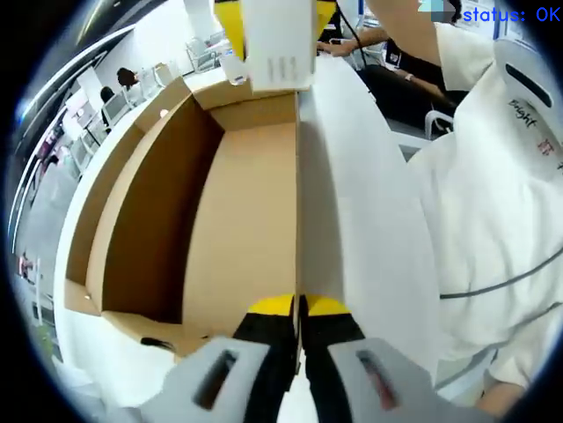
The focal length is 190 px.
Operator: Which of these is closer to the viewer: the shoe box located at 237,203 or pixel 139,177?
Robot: pixel 139,177
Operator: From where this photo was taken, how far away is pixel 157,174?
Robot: about 6.1 in
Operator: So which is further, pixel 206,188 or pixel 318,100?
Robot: pixel 318,100
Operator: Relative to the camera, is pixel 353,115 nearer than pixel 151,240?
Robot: no
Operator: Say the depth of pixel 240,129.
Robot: about 10.5 in
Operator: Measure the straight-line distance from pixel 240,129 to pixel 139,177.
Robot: about 7.2 in
